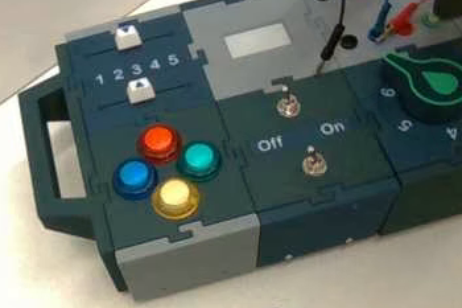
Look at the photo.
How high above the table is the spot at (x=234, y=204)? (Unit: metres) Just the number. 0.085
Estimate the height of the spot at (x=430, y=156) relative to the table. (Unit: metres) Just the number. 0.087
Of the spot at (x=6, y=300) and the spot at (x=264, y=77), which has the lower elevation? spot at (x=6, y=300)
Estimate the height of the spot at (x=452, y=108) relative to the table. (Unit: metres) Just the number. 0.102
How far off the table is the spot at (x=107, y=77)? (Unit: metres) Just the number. 0.086
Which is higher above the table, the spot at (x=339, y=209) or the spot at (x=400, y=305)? spot at (x=339, y=209)
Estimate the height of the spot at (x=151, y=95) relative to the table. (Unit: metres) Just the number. 0.091
